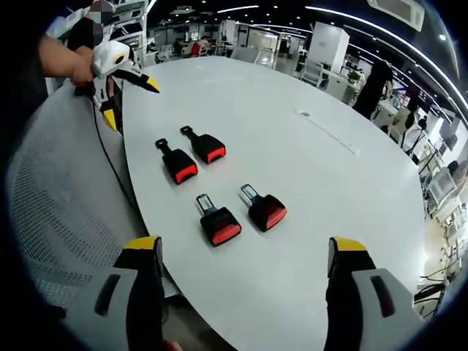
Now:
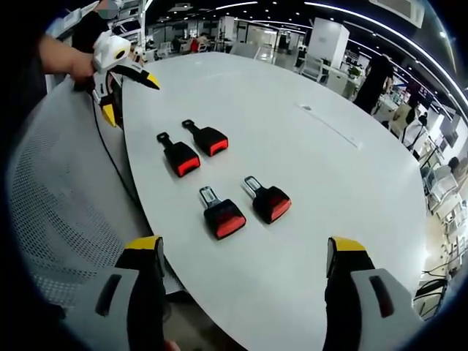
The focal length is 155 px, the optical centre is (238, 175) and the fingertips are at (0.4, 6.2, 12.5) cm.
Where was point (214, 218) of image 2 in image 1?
[210, 226]
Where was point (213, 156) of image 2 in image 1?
[211, 163]
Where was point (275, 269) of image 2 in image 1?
[270, 276]
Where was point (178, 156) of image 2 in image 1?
[176, 163]
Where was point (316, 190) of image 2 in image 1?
[313, 197]
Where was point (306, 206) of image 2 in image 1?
[302, 213]
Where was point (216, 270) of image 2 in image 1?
[213, 276]
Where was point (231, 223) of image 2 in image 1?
[227, 231]
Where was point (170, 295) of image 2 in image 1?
[167, 298]
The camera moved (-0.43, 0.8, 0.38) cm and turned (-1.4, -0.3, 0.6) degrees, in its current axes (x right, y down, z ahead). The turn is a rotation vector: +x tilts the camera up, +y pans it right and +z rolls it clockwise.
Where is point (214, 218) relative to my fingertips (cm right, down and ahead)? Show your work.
In image 1: (210, 226)
Lens distortion: small
With the camera's turn undone = (210, 226) rotated by (1.4, 0.3, -0.6) degrees = (212, 222)
Parallax in y = 222 - 218 = 4 px, too small to triangulate
Depth ≈ 21.6 cm
Right of the camera ≈ -3.5 cm
Down from the camera ≈ 6.2 cm
Offset = (right, down, depth) - fingertips = (-3.5, 6.2, 21.6) - (0.4, 6.2, 12.5) = (-3.9, 0.0, 9.1) cm
Would the fingertips close on that exact spot? no
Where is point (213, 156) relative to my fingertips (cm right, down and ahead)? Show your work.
In image 1: (211, 163)
Lens distortion: small
With the camera's turn undone = (211, 163) rotated by (1.4, 0.3, -0.6) degrees = (212, 159)
Parallax in y = 159 - 156 = 3 px, too small to triangulate
Depth ≈ 32.4 cm
Right of the camera = (x - centre x) · depth / focal length = (213 - 238) · 32.4 / 155 = -5.2 cm
Down from the camera = (y - centre y) · depth / focal length = (156 - 175) · 32.4 / 155 = -4.0 cm
Offset = (right, down, depth) - fingertips = (-5.2, -4.0, 32.4) - (0.4, 6.2, 12.5) = (-5.6, -10.2, 19.9) cm
Would the fingertips close on that exact spot? no
